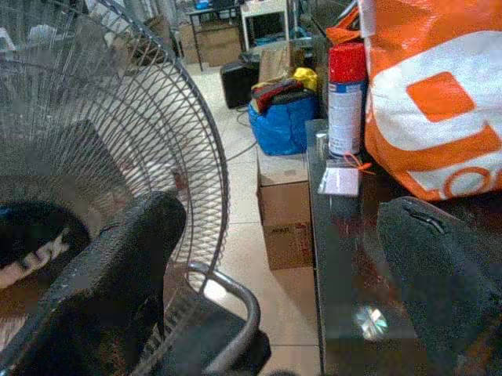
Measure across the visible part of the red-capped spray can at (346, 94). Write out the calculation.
True size ≈ 18.7 cm
Edges: (345, 154), (348, 42)
Size in the image = √((348 − 345)² + (154 − 42)²) = 112 px
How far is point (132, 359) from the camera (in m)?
0.07
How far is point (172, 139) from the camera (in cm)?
33.0
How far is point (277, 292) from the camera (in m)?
1.05
